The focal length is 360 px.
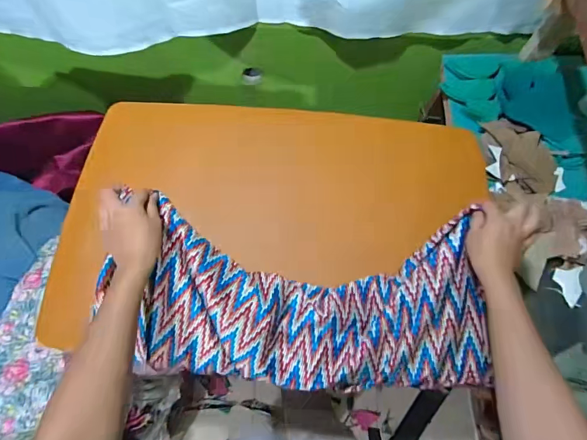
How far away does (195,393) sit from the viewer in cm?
119.0

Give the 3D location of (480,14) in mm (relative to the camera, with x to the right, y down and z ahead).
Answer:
(452, -497, 883)

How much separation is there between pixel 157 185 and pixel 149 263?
13.44 inches

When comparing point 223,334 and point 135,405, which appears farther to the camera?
point 135,405

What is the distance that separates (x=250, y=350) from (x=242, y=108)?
0.511 m

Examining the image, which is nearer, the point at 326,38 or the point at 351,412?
the point at 326,38

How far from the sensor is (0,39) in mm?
1107

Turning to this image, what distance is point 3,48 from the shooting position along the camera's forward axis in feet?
3.709

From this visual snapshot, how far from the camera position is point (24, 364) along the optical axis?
2.099 ft

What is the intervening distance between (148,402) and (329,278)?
482 mm

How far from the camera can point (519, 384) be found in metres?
0.372

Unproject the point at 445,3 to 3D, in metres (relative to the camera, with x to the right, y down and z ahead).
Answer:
(0.360, -0.514, 0.864)

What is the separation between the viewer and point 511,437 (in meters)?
0.353

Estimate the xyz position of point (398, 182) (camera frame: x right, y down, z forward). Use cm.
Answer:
(22.9, -8.1, 79.4)

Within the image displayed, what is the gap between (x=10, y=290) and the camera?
0.710m

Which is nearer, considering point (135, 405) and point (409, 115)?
point (135, 405)

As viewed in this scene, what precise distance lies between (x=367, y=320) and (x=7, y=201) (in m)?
0.802

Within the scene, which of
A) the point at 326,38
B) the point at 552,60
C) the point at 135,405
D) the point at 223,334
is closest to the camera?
the point at 223,334

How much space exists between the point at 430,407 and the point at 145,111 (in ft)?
3.931

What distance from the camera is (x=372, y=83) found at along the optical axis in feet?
3.736

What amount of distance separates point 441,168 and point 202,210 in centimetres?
50.6

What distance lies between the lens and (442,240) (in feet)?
1.790

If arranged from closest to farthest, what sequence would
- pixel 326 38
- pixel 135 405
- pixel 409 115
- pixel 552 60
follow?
pixel 135 405, pixel 552 60, pixel 326 38, pixel 409 115
